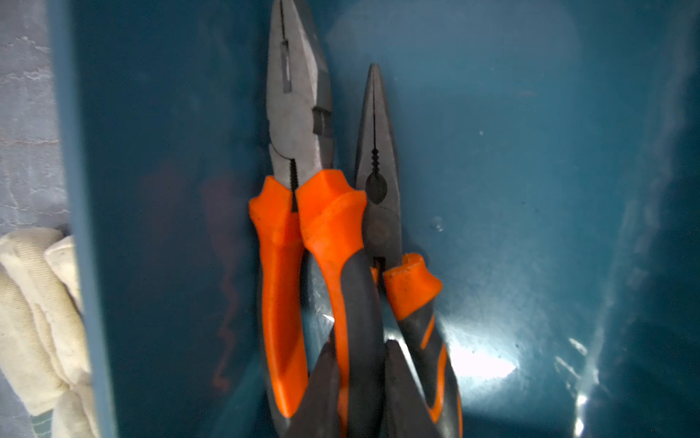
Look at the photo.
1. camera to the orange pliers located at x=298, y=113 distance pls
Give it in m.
Around 0.081 m.
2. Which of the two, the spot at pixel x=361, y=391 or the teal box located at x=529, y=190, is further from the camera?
The teal box located at x=529, y=190.
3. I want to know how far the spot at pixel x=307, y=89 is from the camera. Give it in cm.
Around 7.9 cm.
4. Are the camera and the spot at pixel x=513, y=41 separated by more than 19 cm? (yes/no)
No.
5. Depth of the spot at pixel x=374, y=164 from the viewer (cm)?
Around 9.5 cm.
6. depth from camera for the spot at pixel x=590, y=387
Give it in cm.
Around 10.2 cm.
